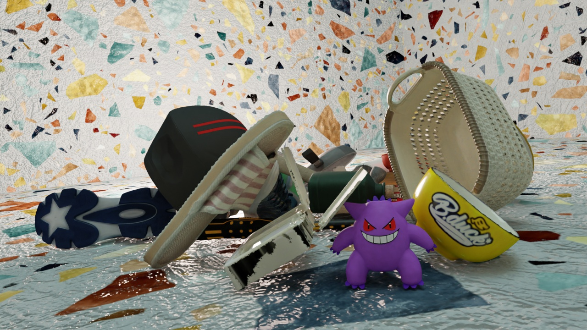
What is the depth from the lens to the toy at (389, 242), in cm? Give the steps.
Edges: (331, 246), (435, 246)
Physical size across the view ~ 10.7 cm
Apparent size = 435 - 331 = 104 px
Focal length ~ 420 px
Depth = focal length * physical size / apparent size = 420 * 10.7 / 104 = 43.2 cm
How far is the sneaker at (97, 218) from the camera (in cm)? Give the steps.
Edges: (35, 216), (174, 215)
Physical size across the view ~ 25.6 cm
Apparent size = sqrt((174 - 35)**2 + (216 - 215)**2) = 139 px
Depth = focal length * physical size / apparent size = 420 * 25.6 / 139 = 77.4 cm
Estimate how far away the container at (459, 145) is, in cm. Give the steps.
Edges: (384, 140), (526, 140)
Physical size across the view ~ 22.2 cm
Apparent size = 526 - 384 = 142 px
Depth = focal length * physical size / apparent size = 420 * 22.2 / 142 = 65.7 cm
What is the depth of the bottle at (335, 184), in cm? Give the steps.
Edges: (308, 197), (385, 186)
Physical size across the view ~ 12.4 cm
Apparent size = sqrt((385 - 308)**2 + (197 - 186)**2) = 78 px
Depth = focal length * physical size / apparent size = 420 * 12.4 / 78 = 66.8 cm
